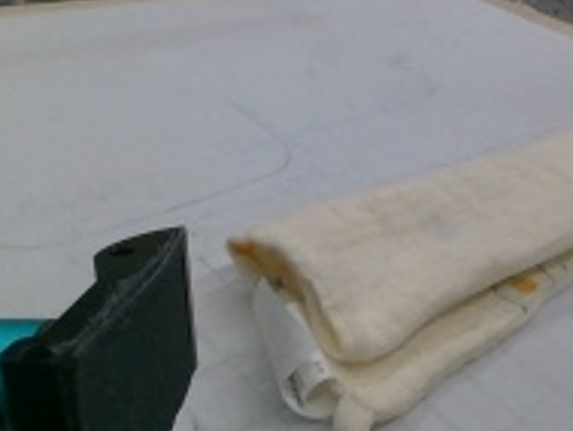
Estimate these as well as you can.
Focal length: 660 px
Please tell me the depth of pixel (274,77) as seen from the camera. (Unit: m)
0.393
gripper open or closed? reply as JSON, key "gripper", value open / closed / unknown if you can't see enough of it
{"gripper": "unknown"}
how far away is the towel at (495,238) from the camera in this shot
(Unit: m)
0.242
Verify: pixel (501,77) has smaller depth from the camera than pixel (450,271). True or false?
False.
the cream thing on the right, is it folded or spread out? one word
folded
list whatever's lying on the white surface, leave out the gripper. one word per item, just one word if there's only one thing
cloth
